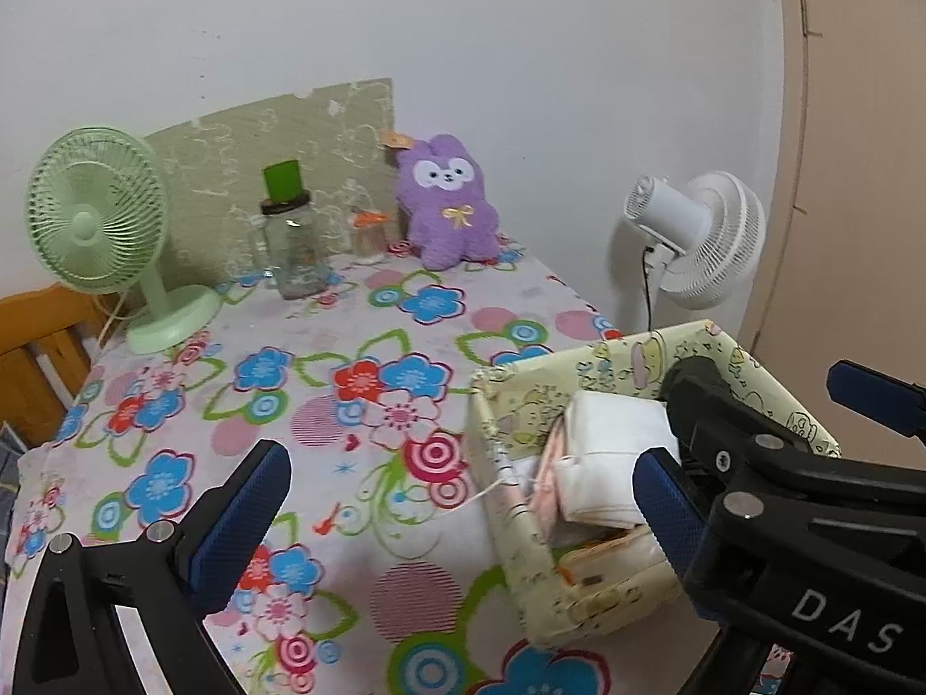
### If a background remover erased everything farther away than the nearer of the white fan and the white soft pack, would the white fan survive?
no

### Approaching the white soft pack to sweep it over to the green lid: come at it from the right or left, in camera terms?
right

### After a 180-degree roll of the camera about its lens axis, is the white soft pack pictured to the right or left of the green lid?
left

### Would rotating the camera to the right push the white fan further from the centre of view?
no

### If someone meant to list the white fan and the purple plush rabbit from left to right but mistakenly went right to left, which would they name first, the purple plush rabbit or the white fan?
the white fan

